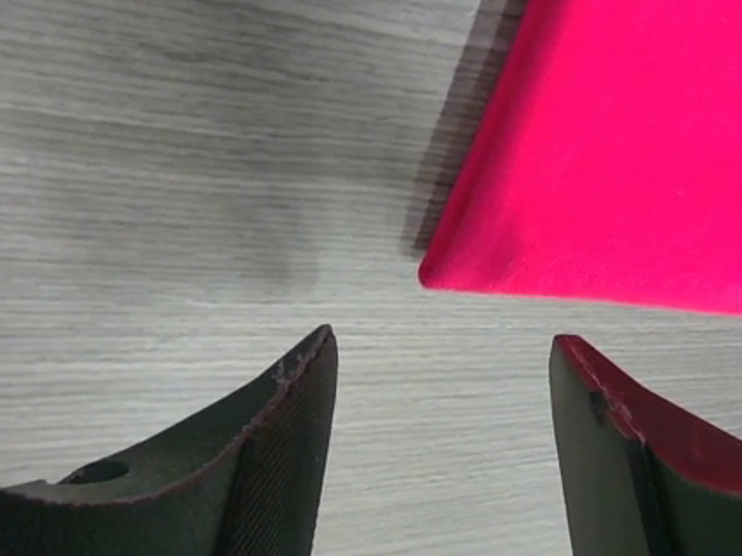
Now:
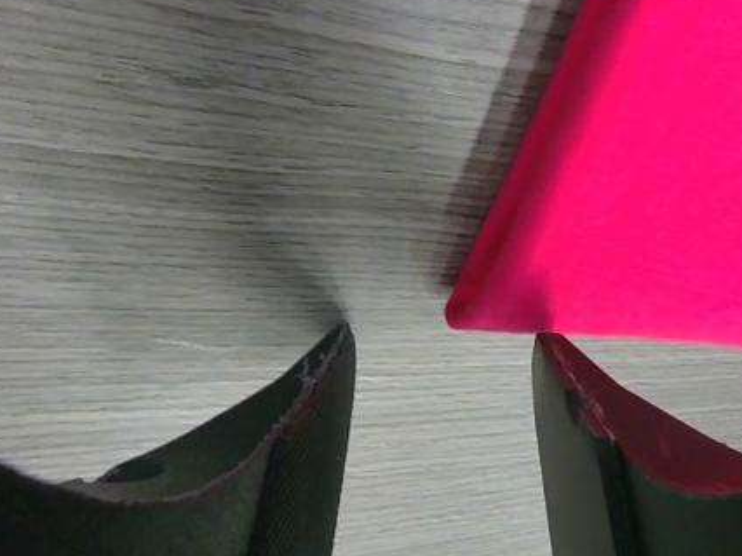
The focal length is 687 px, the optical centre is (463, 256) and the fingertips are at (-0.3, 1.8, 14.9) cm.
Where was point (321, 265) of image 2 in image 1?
[303, 228]
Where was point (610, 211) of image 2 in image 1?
[565, 178]
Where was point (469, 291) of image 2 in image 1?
[441, 255]
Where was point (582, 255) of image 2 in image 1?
[542, 222]
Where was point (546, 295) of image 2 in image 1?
[511, 260]
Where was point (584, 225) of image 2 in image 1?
[542, 195]
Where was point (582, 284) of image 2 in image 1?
[544, 250]
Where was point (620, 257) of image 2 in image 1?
[578, 221]
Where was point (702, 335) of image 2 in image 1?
[659, 299]
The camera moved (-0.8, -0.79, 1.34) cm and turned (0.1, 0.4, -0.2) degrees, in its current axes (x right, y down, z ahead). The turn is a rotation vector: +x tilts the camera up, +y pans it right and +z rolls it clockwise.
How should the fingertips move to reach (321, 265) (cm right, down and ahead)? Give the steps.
Same point in image 1: (303, 228)
Lens distortion: small
Without the rotation = (303, 228) rotated by (-0.1, -0.4, 0.2) degrees = (298, 229)
Disparity in y = 229 - 265 = -36 px
Pixels from centre = 229 - 256 = -27 px
Depth = (focal length × move down - pixels from centre × move ahead) / disparity = (687 × (-0.79) - (-27) × 1.34) / (-36) = (-542.73 - (-36.18)) / (-36) = -506.55 / (-36) = 14.1 cm
Right of the camera = (x - centre x) × depth / focal length = (321 - 463) × 14.1 / 687 = -2.9 cm
Down from the camera = (y - centre y) × depth / focal length = (265 - 256) × 14.1 / 687 = 0.2 cm
From the fingertips = (right, down, depth) - fingertips = (-2.9, 0.2, 14.1) - (-0.3, 1.8, 14.9) = (-2.6, -1.6, -0.8) cm
Between the fingers? maybe
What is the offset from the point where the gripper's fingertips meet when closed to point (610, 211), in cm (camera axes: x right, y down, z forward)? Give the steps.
Same point in image 1: (565, 178)
Lens distortion: small
Without the rotation = (565, 178) rotated by (-0.1, -0.4, 0.2) degrees = (560, 180)
Disparity in x = 560 - 610 = -50 px
Pixels from centre = 560 - 463 = 97 px
Depth = (focal length × move right - pixels from centre × move ahead) / disparity = (687 × (-0.8) - 97 × 1.34) / (-50) = (-549.6 - 129.98) / (-50) = -679.58 / (-50) = 13.6 cm
Right of the camera = (x - centre x) × depth / focal length = (610 - 463) × 13.6 / 687 = 2.9 cm
Down from the camera = (y - centre y) × depth / focal length = (211 - 256) × 13.6 / 687 = -0.9 cm
From the fingertips = (right, down, depth) - fingertips = (2.9, -0.9, 13.6) - (-0.3, 1.8, 14.9) = (3.2, -2.7, -1.3) cm
Between the fingers? no
